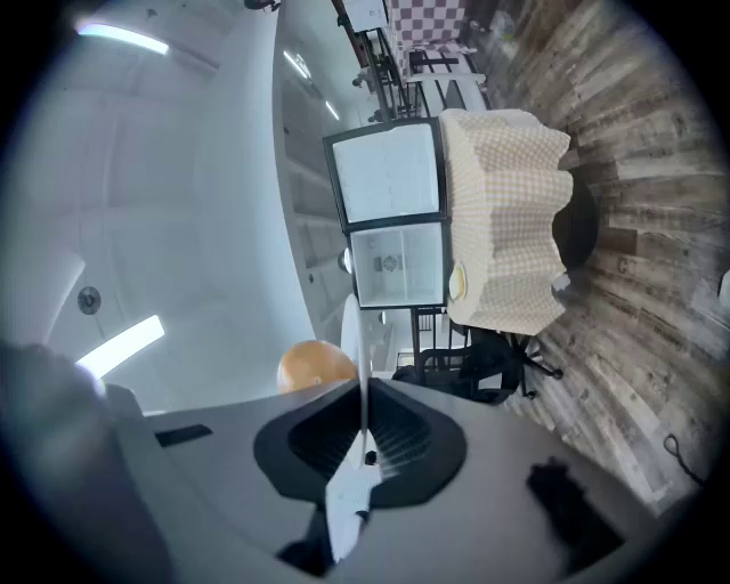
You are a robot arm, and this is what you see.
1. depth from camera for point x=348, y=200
Roughly 67.6 cm.
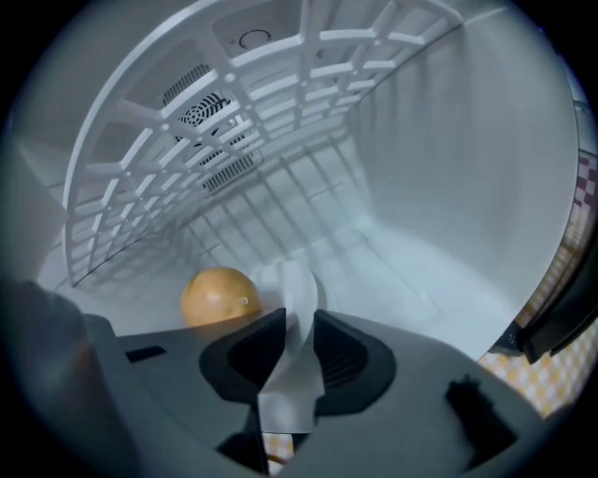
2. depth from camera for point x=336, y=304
Roughly 12.9 cm.
